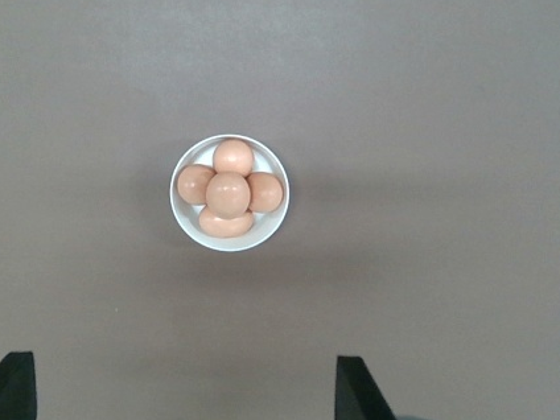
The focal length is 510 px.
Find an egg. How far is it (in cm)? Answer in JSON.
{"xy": [234, 155], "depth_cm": 50.2}
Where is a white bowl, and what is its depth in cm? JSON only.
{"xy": [266, 223], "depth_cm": 52.5}
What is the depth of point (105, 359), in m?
0.600
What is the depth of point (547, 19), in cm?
51.3
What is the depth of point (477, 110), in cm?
53.2
